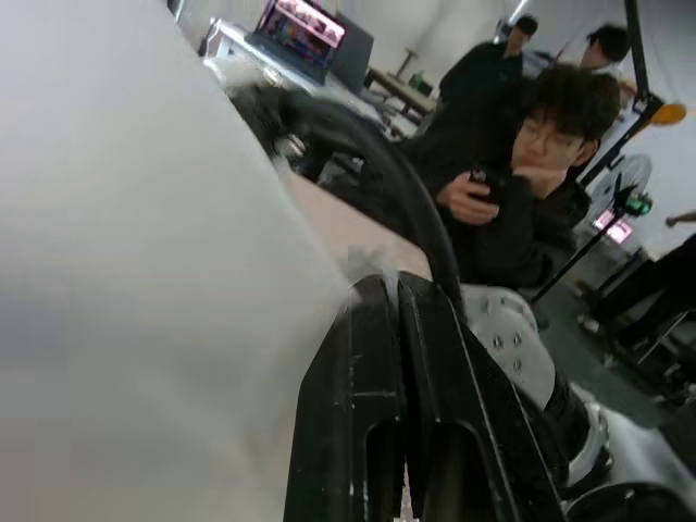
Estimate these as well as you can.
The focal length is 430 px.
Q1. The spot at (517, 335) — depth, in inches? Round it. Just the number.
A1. 7

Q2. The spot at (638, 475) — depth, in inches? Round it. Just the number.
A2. 9

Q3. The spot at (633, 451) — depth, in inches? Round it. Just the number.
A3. 10

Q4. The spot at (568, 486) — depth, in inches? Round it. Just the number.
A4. 9

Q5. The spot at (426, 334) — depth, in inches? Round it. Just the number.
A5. 3

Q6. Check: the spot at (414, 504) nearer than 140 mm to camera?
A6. yes

